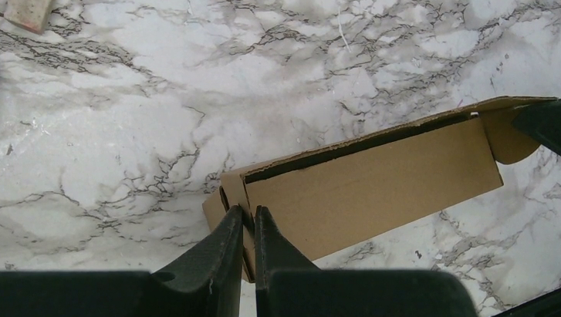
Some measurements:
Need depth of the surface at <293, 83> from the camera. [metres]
About 0.277 m.

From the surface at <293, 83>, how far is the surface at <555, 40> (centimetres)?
About 33.0 cm.

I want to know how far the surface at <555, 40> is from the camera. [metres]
About 0.394 m.

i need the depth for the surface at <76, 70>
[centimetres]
About 22.0 cm.

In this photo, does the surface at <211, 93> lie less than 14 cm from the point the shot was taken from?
No.

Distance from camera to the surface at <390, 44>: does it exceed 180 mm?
Yes.

